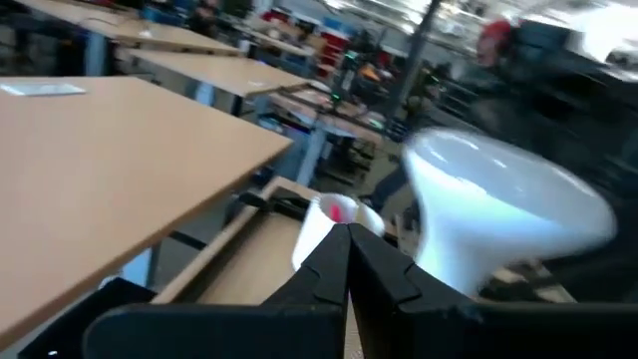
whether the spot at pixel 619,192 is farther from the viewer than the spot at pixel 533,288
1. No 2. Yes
1
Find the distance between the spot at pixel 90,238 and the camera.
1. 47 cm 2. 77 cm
1
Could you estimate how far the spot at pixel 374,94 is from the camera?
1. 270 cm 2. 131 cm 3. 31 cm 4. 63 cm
1
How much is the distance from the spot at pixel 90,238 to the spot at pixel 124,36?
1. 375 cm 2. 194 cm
2
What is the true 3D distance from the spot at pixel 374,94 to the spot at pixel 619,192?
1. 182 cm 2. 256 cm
2
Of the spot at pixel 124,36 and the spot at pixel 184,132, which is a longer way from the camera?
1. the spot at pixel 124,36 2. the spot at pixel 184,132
1
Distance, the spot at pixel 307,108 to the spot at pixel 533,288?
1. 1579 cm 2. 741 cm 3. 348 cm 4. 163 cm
4
